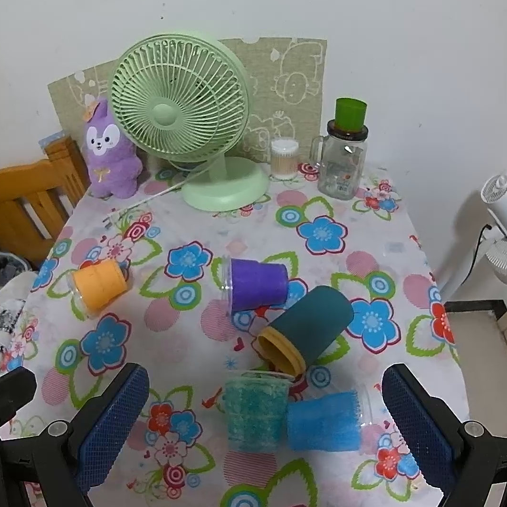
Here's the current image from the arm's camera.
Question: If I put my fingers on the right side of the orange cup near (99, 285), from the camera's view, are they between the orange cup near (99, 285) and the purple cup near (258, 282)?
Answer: yes

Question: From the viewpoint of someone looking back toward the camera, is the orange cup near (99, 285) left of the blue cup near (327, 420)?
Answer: no

